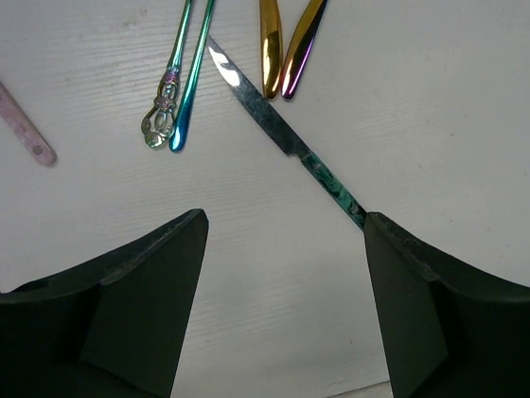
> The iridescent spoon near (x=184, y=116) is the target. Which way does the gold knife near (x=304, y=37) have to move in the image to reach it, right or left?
left
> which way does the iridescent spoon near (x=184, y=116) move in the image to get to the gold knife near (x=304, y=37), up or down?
up
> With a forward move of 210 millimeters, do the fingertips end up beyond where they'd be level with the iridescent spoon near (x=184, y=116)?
Yes
